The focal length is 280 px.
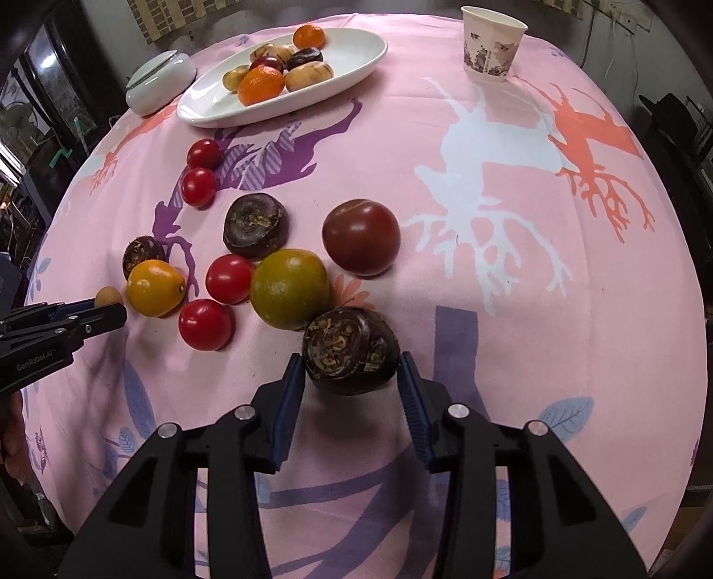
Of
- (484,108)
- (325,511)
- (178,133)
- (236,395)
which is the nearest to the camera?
(325,511)

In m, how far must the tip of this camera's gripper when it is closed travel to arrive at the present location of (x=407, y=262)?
0.063

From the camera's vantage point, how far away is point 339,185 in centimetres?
17.5

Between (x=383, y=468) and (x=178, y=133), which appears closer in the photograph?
(x=383, y=468)

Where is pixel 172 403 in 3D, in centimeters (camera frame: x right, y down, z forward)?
(-11.5, 7.2, 13.7)

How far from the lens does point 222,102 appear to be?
0.246 m

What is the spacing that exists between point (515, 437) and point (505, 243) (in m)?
0.114

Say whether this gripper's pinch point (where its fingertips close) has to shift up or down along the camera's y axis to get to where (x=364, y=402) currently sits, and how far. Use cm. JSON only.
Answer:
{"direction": "down", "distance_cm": 1.9}

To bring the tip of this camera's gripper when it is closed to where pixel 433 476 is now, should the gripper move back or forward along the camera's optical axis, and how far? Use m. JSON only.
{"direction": "back", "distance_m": 0.020}

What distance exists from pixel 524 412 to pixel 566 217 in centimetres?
12.8

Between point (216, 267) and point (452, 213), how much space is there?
143mm

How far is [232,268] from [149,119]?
0.426 m

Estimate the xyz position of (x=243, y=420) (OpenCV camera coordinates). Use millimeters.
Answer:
(-33, 39, 71)

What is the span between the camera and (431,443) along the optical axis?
2.63 inches

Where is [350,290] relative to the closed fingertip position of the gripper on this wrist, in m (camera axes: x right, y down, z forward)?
(-0.003, -0.037, 0.019)

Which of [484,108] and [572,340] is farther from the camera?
[484,108]

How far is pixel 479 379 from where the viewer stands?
12.3 cm

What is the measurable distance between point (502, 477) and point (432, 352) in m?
0.080

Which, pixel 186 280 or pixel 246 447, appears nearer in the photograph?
pixel 246 447

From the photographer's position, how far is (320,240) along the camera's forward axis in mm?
162

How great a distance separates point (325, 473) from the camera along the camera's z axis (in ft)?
0.383

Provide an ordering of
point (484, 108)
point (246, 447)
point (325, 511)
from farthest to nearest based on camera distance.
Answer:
1. point (484, 108)
2. point (325, 511)
3. point (246, 447)

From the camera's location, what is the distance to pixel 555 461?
0.160 feet

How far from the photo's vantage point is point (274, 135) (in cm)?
20.7

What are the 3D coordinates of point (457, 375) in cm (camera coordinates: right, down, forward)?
(5.3, 4.2, 12.6)

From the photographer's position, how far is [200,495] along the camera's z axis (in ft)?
0.370

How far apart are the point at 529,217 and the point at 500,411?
0.119m
